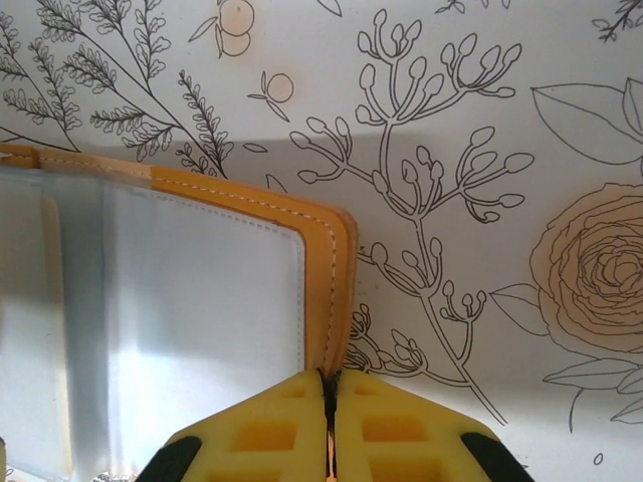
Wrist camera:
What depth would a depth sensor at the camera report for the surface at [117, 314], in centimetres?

11.1

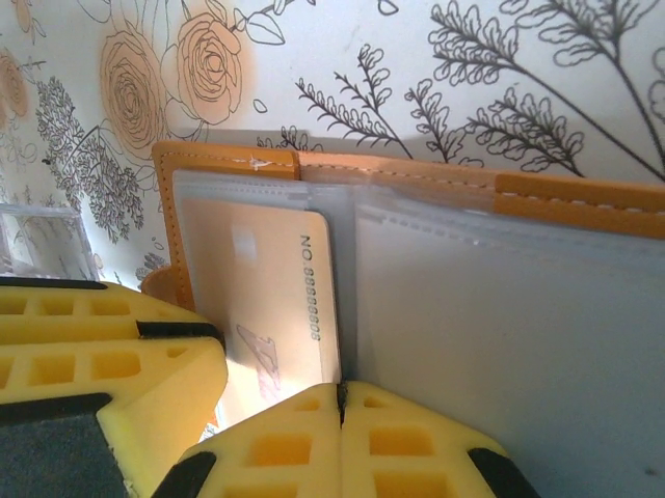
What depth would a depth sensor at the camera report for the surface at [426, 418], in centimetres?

7.3

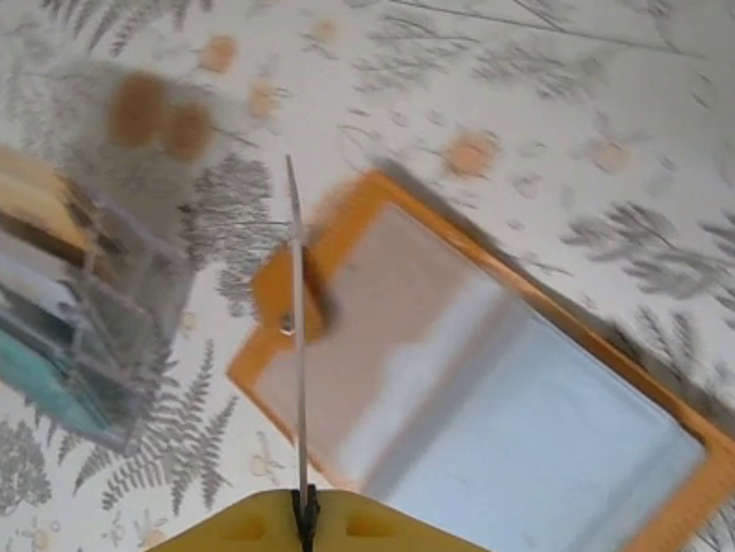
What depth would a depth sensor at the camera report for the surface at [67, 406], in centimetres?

29.9

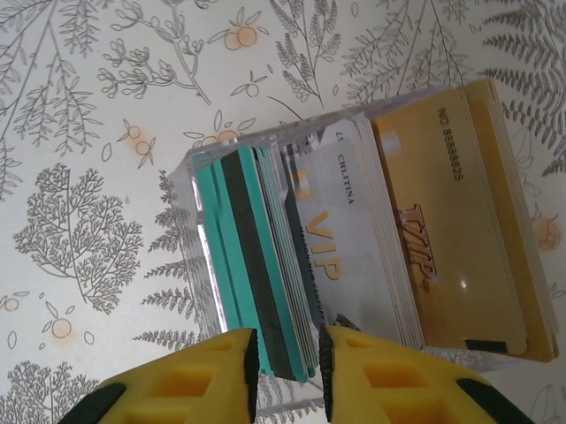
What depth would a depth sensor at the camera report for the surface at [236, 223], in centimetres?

13.3

